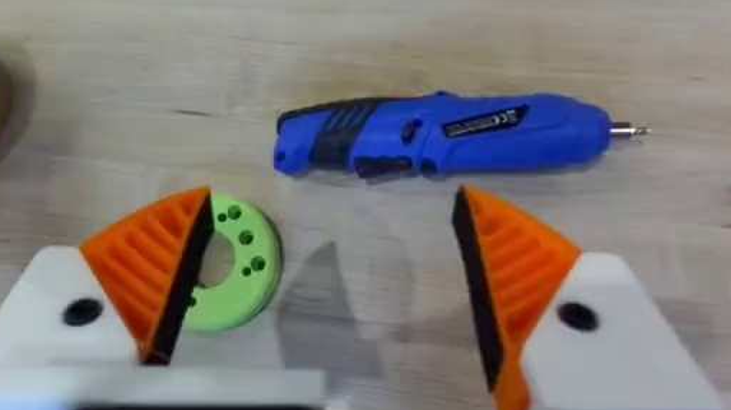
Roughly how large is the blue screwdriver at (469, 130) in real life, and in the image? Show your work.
Actual size ≈ 22.7 cm
Endpoints: (277, 139), (632, 124)
Size in the image = √((632 − 277)² + (139 − 124)²) = 355 px
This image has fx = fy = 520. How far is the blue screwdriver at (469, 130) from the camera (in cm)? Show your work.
Distance = focal length × actual size / size in the image = 520 × 22.7 / 355 = 33.3 cm
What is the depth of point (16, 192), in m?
0.406
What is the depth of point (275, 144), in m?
0.380
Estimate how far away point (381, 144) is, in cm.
32.6
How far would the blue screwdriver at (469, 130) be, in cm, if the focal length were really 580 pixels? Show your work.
Distance = focal length × actual size / size in the image = 580 × 22.7 / 355 = 37.1 cm
